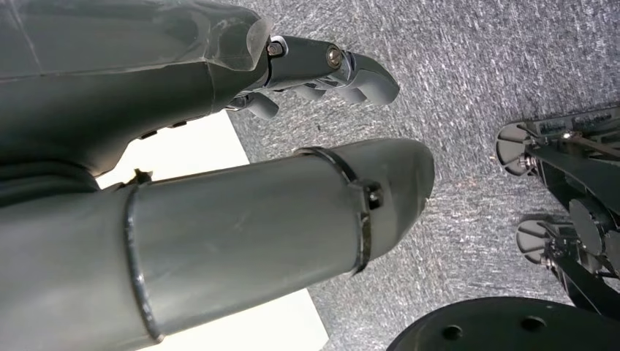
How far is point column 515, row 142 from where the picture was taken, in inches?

20.0

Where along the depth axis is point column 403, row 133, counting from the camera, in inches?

25.8

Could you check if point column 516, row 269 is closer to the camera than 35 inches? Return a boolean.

True

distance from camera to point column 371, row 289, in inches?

37.2

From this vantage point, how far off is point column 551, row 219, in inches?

21.0

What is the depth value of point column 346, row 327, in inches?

44.2

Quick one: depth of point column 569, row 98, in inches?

17.9

